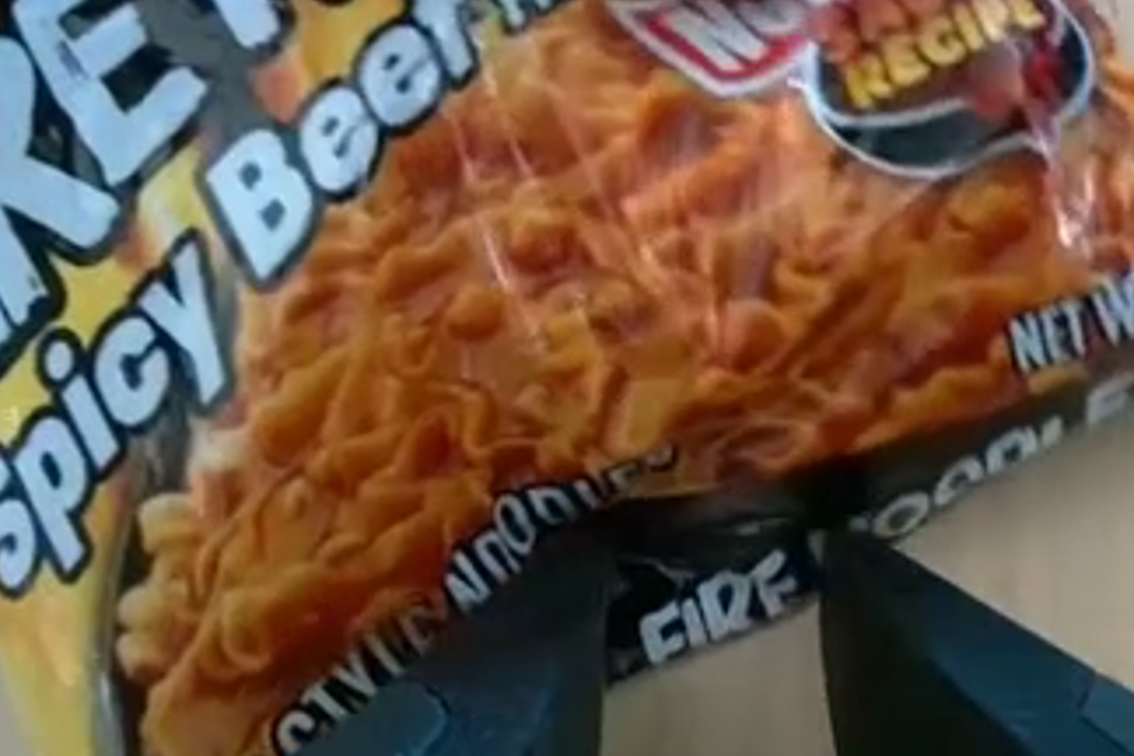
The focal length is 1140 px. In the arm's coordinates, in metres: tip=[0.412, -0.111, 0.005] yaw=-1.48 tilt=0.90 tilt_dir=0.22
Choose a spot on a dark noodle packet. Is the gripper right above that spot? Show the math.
Dark noodle packet: at (519, 260)
Spot straight below the gripper: (706, 574)
Offset right in the picture ≈ -0.012 m
Offset up in the picture ≈ 0.015 m
Picture right, in the arm's axes = (cos(yaw), sin(yaw)) = (cos(-1.48), sin(-1.48)) = (0.091, -0.996)
Picture up, in the arm's axes = (-sin(yaw), cos(yaw)) = (0.996, 0.091)
Move = offset right × picture right + offset up × picture up = -0.012 × (0.091, -0.996) + 0.015 × (0.996, 0.091) = (0.014, 0.013) m
Target = tip + move = (0.412, -0.111) + (0.014, 0.013) = (0.426, -0.098) m
Distance to move = √(0.014² + 0.013²) = 0.019 m
Lined up (within 0.02 m)? 0.019 < 0.02, so yes
